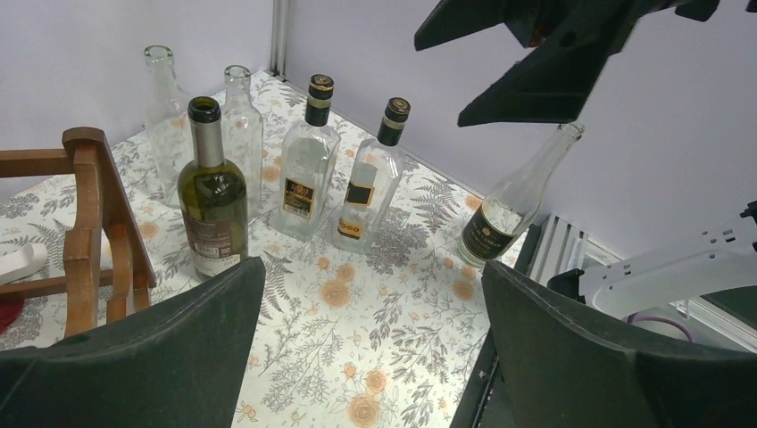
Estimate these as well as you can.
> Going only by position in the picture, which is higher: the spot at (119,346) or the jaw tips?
In the picture, the jaw tips appear higher than the spot at (119,346).
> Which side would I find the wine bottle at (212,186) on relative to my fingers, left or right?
Confirmed: left.
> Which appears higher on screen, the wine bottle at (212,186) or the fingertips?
The wine bottle at (212,186) is higher in the frame.
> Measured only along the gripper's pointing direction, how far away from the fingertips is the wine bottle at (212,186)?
20.7 cm forward.
